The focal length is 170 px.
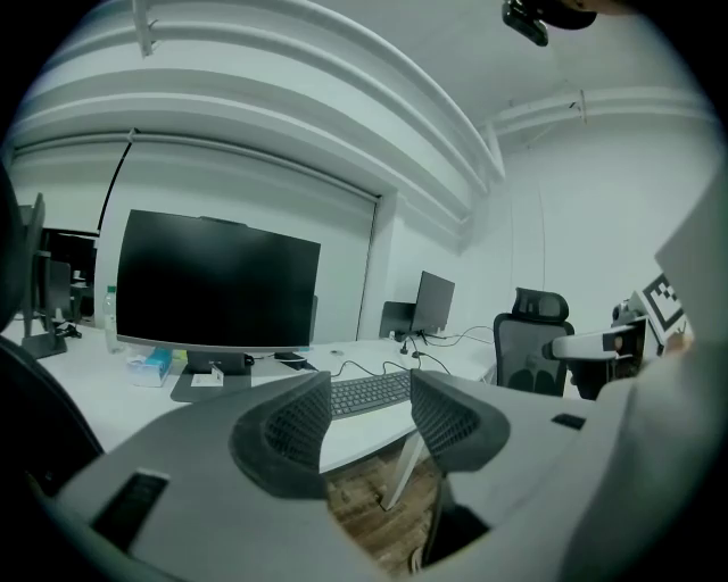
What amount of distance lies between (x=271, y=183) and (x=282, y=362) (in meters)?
0.944

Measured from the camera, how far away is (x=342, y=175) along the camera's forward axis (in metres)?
1.002

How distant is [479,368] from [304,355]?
83.5 centimetres

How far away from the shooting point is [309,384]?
7.5 cm

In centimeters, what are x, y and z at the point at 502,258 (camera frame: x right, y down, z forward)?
(126.8, -29.0, 136.3)

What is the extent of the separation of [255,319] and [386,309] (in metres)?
0.756

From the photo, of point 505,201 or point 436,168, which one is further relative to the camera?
point 505,201

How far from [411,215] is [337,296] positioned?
0.814 meters

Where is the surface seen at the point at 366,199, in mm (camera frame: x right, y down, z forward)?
(-5, -669, 1188)

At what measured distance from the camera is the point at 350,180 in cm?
104.7

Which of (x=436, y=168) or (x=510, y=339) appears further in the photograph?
(x=436, y=168)

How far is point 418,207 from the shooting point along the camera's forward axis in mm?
1259

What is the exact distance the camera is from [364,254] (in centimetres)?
122.4

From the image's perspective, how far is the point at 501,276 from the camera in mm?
1365

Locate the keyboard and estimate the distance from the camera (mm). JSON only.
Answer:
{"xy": [385, 393], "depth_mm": 464}

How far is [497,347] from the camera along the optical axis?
69.2 centimetres

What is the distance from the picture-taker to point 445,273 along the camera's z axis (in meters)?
1.550

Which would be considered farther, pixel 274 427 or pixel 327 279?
pixel 327 279
